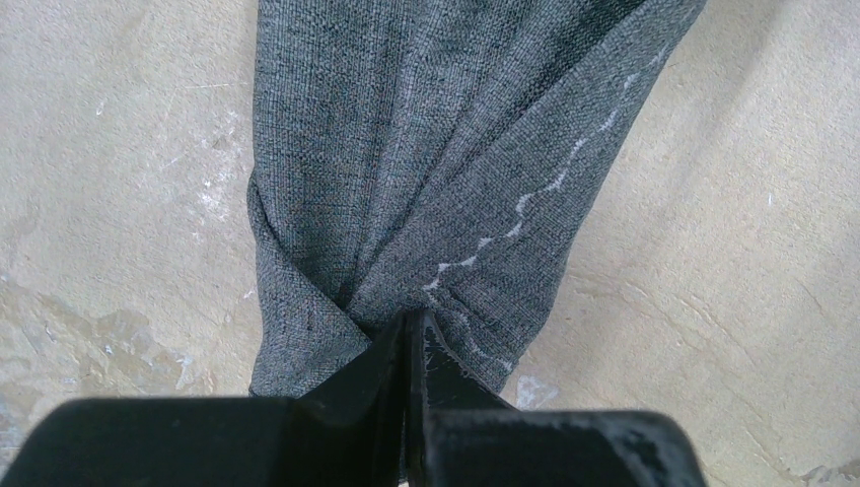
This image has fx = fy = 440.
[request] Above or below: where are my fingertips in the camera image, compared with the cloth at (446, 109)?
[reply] below
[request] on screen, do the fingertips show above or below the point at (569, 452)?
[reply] above
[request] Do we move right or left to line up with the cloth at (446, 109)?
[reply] right
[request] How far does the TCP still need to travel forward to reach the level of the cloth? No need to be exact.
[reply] 0.03 meters
